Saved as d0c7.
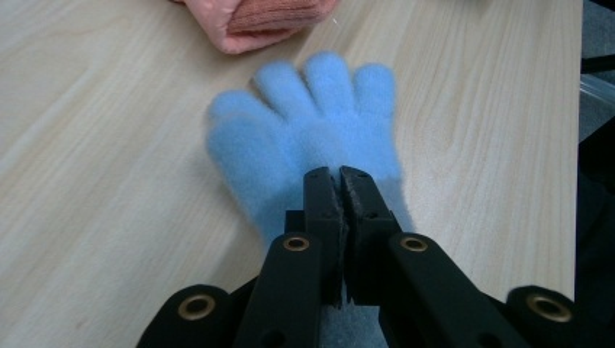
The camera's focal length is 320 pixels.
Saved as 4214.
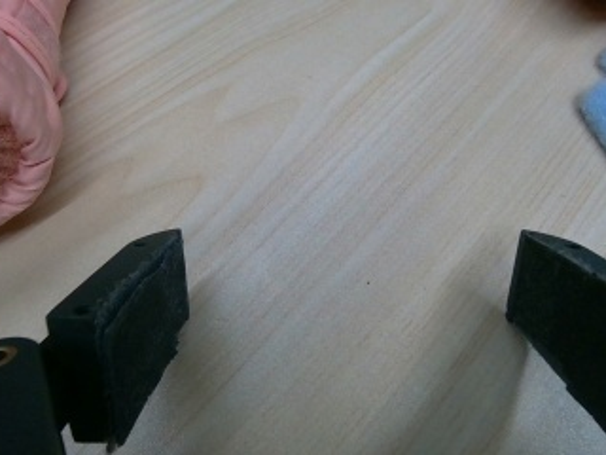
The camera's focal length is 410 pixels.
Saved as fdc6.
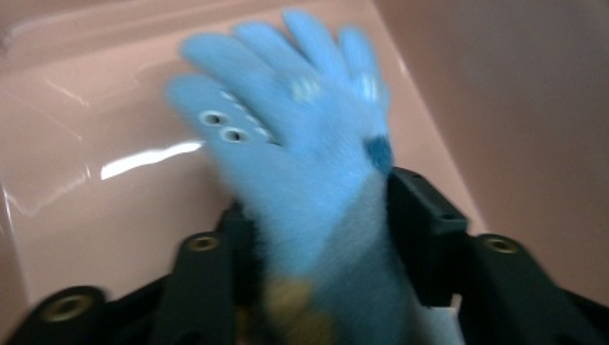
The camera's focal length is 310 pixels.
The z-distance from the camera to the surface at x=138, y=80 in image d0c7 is 13.7 cm.
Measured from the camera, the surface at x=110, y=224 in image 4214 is 11.6 cm away.
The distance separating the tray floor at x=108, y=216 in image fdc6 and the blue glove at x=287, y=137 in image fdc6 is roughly 8.1 cm.
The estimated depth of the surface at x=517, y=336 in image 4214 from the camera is 9.9 cm.
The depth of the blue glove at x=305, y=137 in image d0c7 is 11.6 cm.
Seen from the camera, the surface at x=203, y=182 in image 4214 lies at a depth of 12.2 cm.
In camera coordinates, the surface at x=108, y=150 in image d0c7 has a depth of 12.3 cm.
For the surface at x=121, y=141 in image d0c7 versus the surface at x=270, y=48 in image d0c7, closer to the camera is the surface at x=121, y=141 in image d0c7.
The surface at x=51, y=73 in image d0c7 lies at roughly 13.1 cm from the camera.
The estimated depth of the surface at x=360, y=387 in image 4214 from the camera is 9.4 cm.
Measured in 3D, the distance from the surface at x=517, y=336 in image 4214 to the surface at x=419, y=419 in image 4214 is 3.2 cm.
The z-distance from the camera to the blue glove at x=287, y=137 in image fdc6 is 10.0 cm.
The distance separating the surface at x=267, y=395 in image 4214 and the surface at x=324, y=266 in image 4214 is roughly 3.5 cm.
